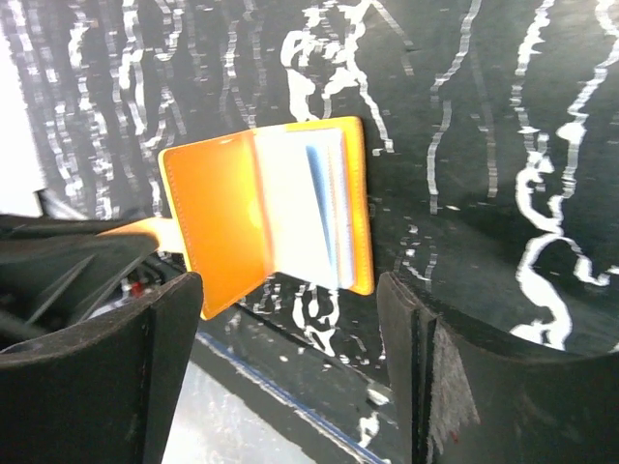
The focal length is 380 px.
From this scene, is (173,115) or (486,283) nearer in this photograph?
(486,283)

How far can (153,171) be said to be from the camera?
372 mm

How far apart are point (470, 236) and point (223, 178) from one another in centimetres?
14.3

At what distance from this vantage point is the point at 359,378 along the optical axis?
0.270 m

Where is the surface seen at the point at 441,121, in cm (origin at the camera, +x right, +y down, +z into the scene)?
(6.1, -5.3, 17.7)

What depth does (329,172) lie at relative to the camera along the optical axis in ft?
0.695

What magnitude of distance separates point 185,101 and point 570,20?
0.257m

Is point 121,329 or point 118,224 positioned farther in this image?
point 118,224

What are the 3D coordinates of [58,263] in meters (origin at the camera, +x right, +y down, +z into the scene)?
(-0.141, 0.016, 0.212)

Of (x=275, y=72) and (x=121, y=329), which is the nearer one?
(x=121, y=329)

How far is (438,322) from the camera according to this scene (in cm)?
9.0

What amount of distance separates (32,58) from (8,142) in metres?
0.179

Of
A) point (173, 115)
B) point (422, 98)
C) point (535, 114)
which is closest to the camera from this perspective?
point (535, 114)

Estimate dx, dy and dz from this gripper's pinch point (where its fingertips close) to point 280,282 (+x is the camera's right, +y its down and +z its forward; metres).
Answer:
(-0.015, 0.019, 0.144)

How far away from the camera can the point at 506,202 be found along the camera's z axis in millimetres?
169

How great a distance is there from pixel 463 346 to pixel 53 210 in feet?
2.459

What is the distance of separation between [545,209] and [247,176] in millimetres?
164

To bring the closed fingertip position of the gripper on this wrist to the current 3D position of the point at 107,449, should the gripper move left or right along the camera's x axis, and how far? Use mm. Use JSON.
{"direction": "left", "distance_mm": 33}

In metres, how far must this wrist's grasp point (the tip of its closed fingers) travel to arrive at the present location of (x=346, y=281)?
0.087

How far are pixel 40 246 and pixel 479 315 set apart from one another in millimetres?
234

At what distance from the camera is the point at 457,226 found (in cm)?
18.7

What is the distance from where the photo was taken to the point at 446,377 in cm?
7.9

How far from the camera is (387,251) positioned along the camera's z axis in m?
0.220

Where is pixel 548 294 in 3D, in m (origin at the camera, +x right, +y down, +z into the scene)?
(0.107, 0.026, 0.169)

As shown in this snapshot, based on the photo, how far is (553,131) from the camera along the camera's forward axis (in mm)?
149

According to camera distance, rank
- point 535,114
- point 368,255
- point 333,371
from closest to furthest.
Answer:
point 535,114
point 368,255
point 333,371

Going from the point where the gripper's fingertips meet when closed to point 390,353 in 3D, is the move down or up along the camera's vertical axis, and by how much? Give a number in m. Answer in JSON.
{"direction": "down", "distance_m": 0.022}
